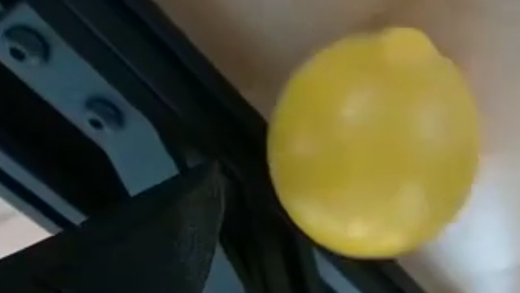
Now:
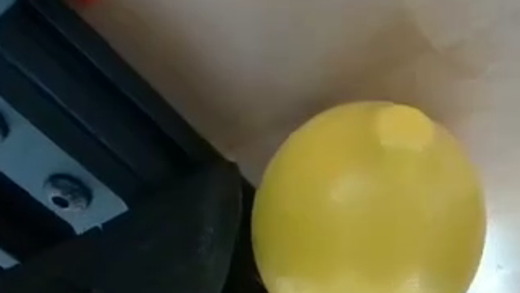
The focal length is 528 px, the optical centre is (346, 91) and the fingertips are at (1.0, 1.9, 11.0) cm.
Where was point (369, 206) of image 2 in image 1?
[375, 122]
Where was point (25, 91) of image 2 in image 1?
[65, 19]
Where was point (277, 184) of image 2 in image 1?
[291, 107]
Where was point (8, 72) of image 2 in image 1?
[51, 0]
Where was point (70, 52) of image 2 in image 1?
out of view
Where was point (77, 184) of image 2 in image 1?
[111, 108]
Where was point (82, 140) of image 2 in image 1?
[116, 67]
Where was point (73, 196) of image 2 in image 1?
[107, 119]
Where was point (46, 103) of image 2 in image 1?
[83, 31]
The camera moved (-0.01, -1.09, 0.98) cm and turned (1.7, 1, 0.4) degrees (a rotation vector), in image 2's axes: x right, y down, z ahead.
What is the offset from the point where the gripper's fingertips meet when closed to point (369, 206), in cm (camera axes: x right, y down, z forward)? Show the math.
In image 1: (375, 122)
Lens distortion: small
With the camera's turn undone = (375, 122) rotated by (-1.7, -1, -0.4) degrees = (366, 138)
Disparity in y = 138 - 206 = -68 px
Pixels from centre = 138 - 91 = 47 px
Depth = (focal length * move down - pixels from centre * move ahead) / disparity = (528 * (-1.09) - 47 * 0.98) / (-68) = (-575.52 - 46.06) / (-68) = -621.58 / (-68) = 9.1 cm
Right of the camera = (x - centre x) * depth / focal length = (369 - 346) * 9.1 / 528 = 0.4 cm
Down from the camera = (y - centre y) * depth / focal length = (206 - 91) * 9.1 / 528 = 2.0 cm
From the fingertips = (right, down, depth) - fingertips = (0.4, 2.0, 9.1) - (1.0, 1.9, 11.0) = (-0.6, 0.1, -1.9) cm
Would the fingertips close on that exact spot? yes
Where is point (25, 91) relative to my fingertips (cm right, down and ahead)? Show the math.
In image 1: (65, 19)
Lens distortion: small
With the camera's turn undone = (65, 19) rotated by (-1.7, -1, -0.4) degrees = (54, 36)
Disparity in y = 36 - 91 = -55 px
Pixels from centre = 36 - 91 = -55 px
Depth = (focal length * move down - pixels from centre * move ahead) / disparity = (528 * (-1.09) - (-55) * 0.98) / (-55) = (-575.52 - (-53.9)) / (-55) = -521.62 / (-55) = 9.5 cm
Right of the camera = (x - centre x) * depth / focal length = (25 - 346) * 9.5 / 528 = -5.8 cm
Down from the camera = (y - centre y) * depth / focal length = (91 - 91) * 9.5 / 528 = 0.0 cm
From the fingertips = (right, down, depth) - fingertips = (-5.8, 0.0, 9.5) - (1.0, 1.9, 11.0) = (-6.8, -1.9, -1.5) cm
Would the fingertips close on that exact spot? no
